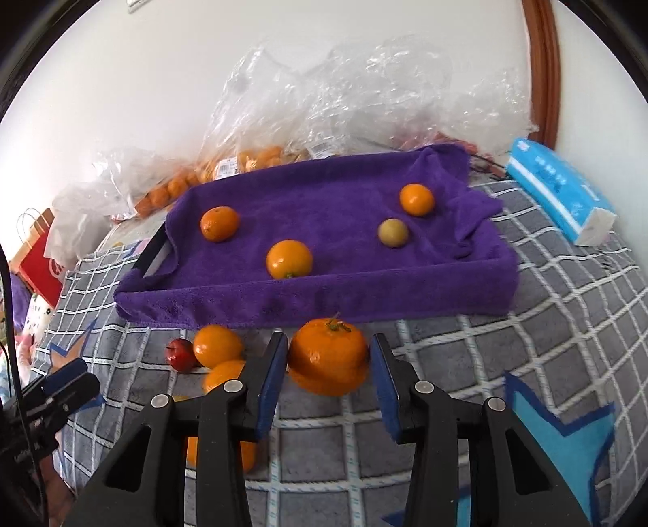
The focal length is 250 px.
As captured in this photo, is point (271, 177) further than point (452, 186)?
Yes

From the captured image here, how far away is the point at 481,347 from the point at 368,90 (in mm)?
308

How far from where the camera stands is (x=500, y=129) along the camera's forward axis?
0.977ft

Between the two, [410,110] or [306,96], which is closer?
[410,110]

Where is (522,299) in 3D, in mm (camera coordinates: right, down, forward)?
(144, 18, 145)

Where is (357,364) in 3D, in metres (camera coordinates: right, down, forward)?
(0.013, 0.041, 0.109)

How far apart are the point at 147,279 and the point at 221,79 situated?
38.5 centimetres

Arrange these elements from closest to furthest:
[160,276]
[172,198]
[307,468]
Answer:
1. [307,468]
2. [160,276]
3. [172,198]

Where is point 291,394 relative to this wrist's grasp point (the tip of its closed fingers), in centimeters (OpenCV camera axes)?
(-2.3, 3.3, 0.5)

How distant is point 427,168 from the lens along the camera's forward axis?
251 mm

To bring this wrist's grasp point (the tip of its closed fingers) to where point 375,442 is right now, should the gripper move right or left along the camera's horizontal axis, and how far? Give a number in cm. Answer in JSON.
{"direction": "right", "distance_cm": 2.3}

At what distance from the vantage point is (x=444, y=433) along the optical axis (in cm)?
5.3

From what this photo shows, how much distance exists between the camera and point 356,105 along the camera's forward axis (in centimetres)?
27.0

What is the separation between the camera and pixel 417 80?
212 millimetres

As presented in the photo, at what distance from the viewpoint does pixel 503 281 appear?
0.134 m

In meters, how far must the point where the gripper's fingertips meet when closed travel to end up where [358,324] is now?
0.037

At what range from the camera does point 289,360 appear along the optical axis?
0.117m

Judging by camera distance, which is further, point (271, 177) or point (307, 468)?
point (271, 177)

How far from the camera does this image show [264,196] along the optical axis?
29.6 cm

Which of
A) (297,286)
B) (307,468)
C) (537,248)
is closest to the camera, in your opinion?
(307,468)

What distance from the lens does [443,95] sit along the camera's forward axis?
22.4 cm

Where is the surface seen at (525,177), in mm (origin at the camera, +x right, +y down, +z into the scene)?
(248, -124, 224)

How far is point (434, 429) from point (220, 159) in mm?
440

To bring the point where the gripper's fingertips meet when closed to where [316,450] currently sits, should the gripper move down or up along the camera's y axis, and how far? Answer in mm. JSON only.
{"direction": "down", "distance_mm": 55}

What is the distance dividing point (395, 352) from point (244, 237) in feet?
0.599

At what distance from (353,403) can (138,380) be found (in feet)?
0.541

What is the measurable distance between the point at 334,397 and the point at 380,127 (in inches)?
12.53
